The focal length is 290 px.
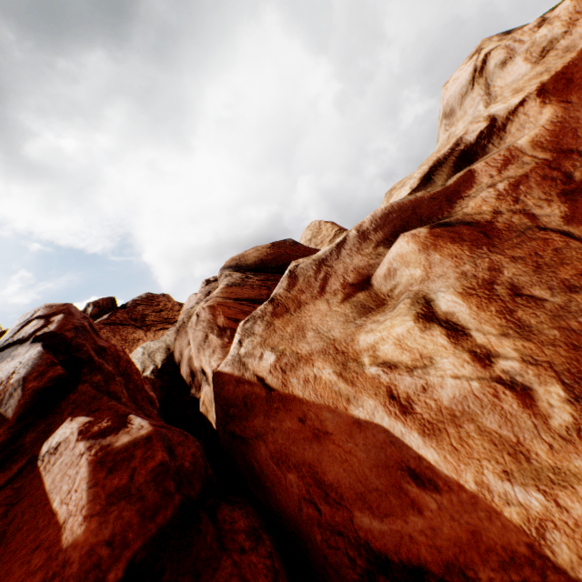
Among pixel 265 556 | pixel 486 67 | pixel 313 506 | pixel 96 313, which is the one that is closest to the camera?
pixel 265 556

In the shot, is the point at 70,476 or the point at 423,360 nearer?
the point at 70,476

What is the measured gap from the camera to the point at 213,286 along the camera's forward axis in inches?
695

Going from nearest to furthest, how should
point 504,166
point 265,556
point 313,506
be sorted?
point 265,556
point 313,506
point 504,166

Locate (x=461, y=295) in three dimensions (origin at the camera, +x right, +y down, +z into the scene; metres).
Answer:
(2.82, 0.07, 4.80)

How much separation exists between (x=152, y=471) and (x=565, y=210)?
713cm

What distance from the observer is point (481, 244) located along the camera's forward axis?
5035mm

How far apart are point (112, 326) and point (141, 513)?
36.3 meters

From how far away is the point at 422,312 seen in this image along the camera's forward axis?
16.4 feet

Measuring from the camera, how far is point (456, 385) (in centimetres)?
416

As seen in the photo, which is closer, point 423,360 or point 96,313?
point 423,360

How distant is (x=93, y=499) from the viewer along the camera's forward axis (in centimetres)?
279

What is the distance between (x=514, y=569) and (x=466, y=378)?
2.01 meters

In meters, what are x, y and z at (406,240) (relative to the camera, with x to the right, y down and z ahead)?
(2.21, -0.97, 5.58)

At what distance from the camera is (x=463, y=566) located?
3293mm

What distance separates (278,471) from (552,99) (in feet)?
26.1

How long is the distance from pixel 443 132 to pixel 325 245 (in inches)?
1582

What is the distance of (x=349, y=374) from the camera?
16.6 feet

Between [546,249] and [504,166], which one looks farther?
[504,166]

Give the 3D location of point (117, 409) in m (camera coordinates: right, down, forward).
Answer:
(-2.49, 1.70, 4.18)

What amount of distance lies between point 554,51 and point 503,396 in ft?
20.3

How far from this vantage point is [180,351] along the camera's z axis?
13.6 m

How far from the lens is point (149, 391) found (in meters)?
8.33
